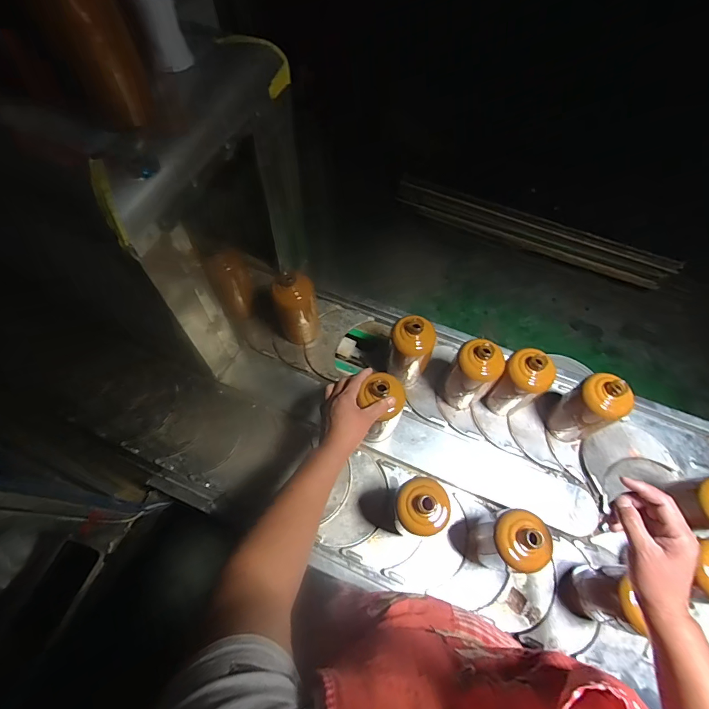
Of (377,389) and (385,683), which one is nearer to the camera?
(385,683)

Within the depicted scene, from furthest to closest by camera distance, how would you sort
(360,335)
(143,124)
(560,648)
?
(360,335), (560,648), (143,124)

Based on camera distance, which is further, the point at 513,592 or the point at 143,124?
the point at 513,592

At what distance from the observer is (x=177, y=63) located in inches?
20.90

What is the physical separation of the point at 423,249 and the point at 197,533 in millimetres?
1471

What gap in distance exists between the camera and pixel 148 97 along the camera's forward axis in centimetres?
46.4

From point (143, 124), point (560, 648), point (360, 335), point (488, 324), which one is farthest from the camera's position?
point (488, 324)

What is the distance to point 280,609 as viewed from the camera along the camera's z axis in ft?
1.234

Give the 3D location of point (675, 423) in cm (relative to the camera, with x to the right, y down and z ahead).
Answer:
(65.5, 14.0, 79.3)

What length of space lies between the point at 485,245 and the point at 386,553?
1.519m

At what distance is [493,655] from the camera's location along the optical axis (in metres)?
0.291

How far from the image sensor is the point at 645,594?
41.1 cm

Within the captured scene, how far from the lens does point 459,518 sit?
2.287 ft

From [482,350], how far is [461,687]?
0.482m

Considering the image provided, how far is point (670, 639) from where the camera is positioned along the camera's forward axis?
1.287 ft

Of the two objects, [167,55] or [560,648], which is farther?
[560,648]

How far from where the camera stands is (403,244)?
73.23 inches

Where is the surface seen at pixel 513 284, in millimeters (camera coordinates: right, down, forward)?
(726, -320, 1778)

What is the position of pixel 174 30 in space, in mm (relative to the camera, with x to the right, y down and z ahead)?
(-236, -424, 508)

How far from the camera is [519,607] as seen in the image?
0.639 m

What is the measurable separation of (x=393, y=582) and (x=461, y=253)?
4.964ft

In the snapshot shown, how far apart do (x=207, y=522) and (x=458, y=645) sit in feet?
3.243

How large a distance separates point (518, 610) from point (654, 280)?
5.542ft
